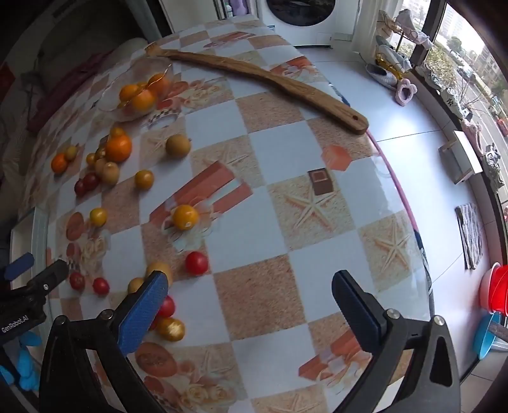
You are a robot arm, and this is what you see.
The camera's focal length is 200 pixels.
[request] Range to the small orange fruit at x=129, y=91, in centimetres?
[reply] Roughly 21.1cm.
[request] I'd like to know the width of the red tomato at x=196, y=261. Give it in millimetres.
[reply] Looks like 20mm.
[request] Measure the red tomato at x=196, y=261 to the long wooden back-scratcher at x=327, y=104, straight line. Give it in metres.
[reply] They're about 0.214m apart.
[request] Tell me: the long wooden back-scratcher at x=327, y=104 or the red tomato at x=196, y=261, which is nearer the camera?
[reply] The red tomato, it seems.
